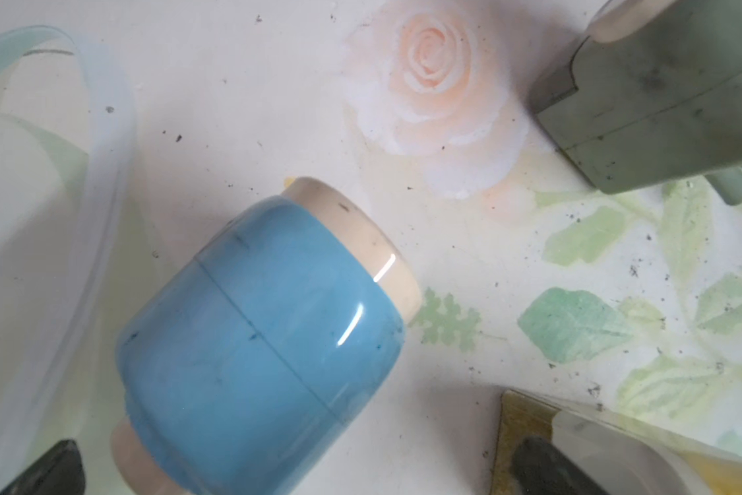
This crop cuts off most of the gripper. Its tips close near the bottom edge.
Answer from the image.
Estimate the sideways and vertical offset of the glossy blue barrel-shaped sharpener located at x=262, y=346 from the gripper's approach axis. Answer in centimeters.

Left 1.0 cm, up 2.1 cm

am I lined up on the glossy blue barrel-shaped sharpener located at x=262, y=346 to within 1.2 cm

No

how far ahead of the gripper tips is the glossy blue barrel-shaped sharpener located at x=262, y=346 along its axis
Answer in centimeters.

Approx. 1.2 cm

